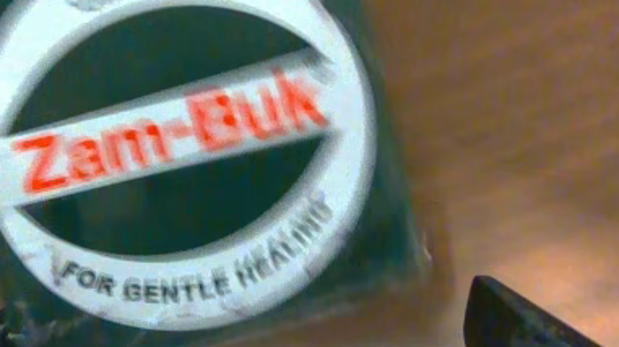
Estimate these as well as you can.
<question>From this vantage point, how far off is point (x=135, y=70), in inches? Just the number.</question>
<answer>2.8</answer>
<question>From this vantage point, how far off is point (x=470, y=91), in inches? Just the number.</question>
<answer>4.2</answer>
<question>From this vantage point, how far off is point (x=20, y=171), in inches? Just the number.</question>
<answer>2.7</answer>
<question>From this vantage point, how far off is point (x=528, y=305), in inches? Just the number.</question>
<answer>3.3</answer>
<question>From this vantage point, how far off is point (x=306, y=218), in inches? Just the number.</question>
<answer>3.0</answer>
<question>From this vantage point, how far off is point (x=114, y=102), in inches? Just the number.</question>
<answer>2.8</answer>
